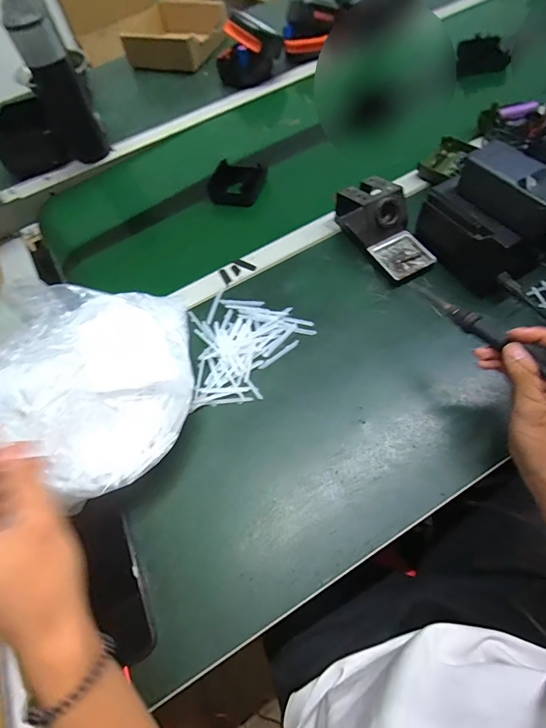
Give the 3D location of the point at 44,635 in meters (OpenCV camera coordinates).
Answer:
(-0.136, 0.162, 0.229)

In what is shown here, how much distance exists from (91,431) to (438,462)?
36.6 cm

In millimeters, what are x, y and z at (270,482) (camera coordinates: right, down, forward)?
(-3, 133, 433)

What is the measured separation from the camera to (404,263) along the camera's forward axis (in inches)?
21.88

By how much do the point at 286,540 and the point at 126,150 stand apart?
816mm

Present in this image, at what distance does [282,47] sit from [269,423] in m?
0.875

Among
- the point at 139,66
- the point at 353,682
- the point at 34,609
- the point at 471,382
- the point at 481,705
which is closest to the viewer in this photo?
the point at 34,609

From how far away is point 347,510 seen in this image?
1.349 ft

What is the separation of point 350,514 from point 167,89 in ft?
3.641

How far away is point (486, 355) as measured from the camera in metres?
0.392

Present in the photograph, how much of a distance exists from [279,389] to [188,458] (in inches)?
5.41

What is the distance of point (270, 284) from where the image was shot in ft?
1.866

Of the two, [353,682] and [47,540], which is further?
[353,682]

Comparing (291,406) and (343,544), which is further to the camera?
(291,406)

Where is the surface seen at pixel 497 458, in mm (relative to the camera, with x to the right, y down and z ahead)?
(249, 105, 428)

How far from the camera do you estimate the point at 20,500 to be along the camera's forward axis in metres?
0.251

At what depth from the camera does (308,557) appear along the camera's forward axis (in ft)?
1.309

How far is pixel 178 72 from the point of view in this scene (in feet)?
3.111

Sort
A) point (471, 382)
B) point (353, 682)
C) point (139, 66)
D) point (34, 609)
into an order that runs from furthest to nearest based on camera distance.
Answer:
1. point (139, 66)
2. point (471, 382)
3. point (353, 682)
4. point (34, 609)

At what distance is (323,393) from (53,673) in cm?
35.1

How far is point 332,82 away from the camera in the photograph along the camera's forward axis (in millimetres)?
1120

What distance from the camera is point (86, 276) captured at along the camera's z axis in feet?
2.433

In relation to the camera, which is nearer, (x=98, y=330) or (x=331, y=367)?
(x=98, y=330)
